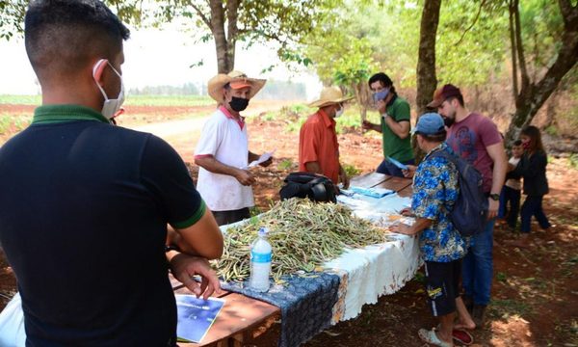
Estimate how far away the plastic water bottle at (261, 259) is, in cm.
219.1
